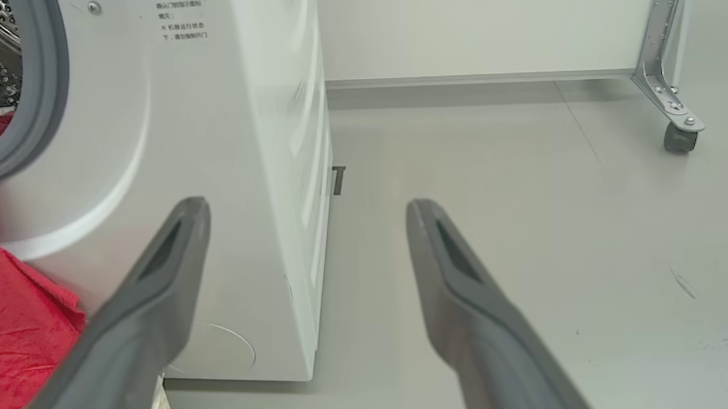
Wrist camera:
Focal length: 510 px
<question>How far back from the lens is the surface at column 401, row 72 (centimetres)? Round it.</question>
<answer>95 centimetres</answer>
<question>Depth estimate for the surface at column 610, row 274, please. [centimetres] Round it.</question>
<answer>67 centimetres</answer>
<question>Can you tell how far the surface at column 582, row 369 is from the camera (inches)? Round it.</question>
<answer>22 inches</answer>
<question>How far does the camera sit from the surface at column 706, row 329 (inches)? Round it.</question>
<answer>24 inches</answer>
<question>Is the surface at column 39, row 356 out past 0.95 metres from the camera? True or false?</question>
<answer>false</answer>
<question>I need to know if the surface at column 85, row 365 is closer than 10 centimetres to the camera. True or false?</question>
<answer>true</answer>
